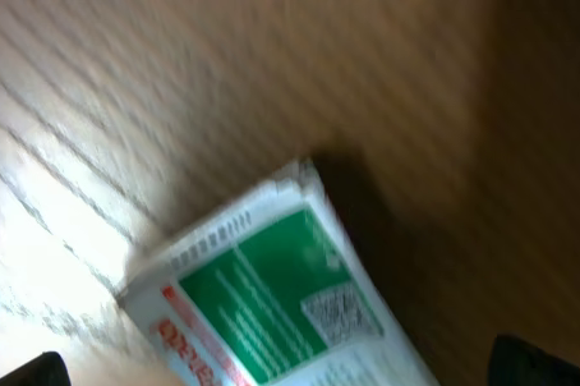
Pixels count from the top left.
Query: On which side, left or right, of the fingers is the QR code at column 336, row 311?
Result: It's right for the QR code at column 336, row 311.
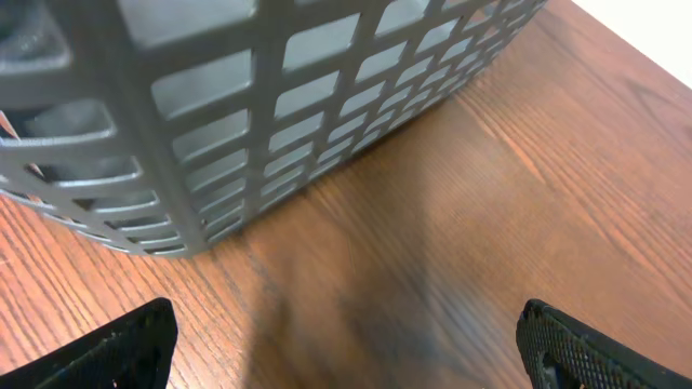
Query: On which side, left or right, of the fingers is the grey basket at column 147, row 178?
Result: It's left for the grey basket at column 147, row 178.
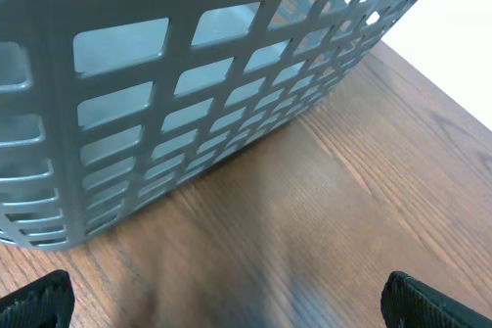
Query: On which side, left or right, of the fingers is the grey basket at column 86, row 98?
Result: It's left for the grey basket at column 86, row 98.
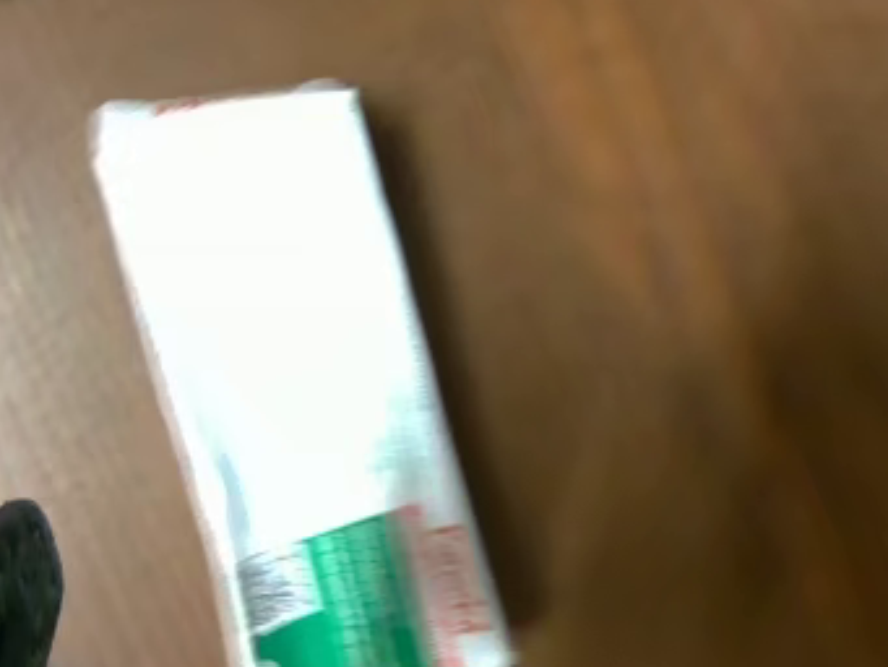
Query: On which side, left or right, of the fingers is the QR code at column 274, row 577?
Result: It's left for the QR code at column 274, row 577.
